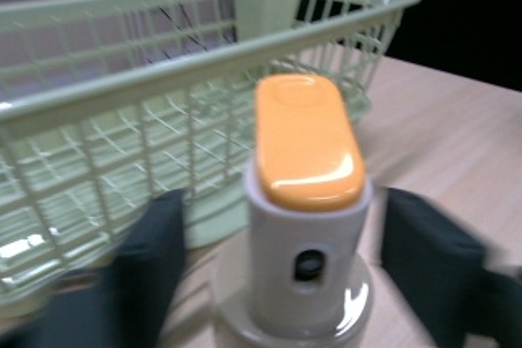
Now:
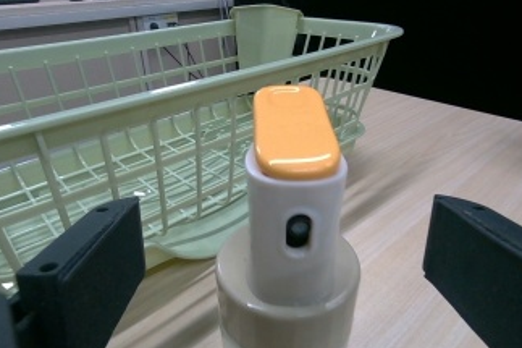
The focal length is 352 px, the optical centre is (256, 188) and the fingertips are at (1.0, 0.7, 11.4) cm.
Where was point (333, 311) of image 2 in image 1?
[343, 344]
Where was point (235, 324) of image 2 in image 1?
out of view
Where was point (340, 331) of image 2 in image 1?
out of view
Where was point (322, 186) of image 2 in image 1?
[339, 219]
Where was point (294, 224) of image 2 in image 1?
[305, 261]
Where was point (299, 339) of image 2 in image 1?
out of view
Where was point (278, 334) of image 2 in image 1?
out of view
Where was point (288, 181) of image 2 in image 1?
[298, 212]
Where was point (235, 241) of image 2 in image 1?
[233, 252]
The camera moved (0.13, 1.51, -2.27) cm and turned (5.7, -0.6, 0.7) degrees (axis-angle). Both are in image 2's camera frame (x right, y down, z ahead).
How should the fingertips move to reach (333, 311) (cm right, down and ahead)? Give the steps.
In image 1: (343, 344)
Lens distortion: small
Without the rotation = (343, 344) rotated by (-5.7, 0.6, -0.7) degrees = (354, 387)
Disparity in y = 387 - 311 = 76 px
Pixels from centre = 387 - 188 = 199 px
Depth = (focal length * move down - pixels from centre * move ahead) / disparity = (352 * 1.51 - 199 * (-2.27)) / 76 = (531.52 - (-451.73)) / 76 = 983.25 / 76 = 12.9 cm
Right of the camera = (x - centre x) * depth / focal length = (333 - 256) * 12.9 / 352 = 2.8 cm
Down from the camera = (y - centre y) * depth / focal length = (311 - 188) * 12.9 / 352 = 4.5 cm
Offset = (right, down, depth) - fingertips = (2.8, 4.5, 12.9) - (1.0, 0.7, 11.4) = (1.8, 3.8, 1.5) cm
If I closed now, would that point be between the fingertips? no
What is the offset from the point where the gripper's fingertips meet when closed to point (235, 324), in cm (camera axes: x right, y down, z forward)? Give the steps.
In image 1: out of view, so can't triangulate
Estimated depth ~ 13.7 cm
Right of the camera = (x - centre x) * depth / focal length = (235 - 256) * 13.7 / 352 = -0.8 cm
Down from the camera = (y - centre y) * depth / focal length = (324 - 188) * 13.7 / 352 = 5.3 cm
Offset = (right, down, depth) - fingertips = (-0.8, 5.3, 13.7) - (1.0, 0.7, 11.4) = (-1.8, 4.6, 2.3) cm
If I closed now, would that point be between the fingertips? no
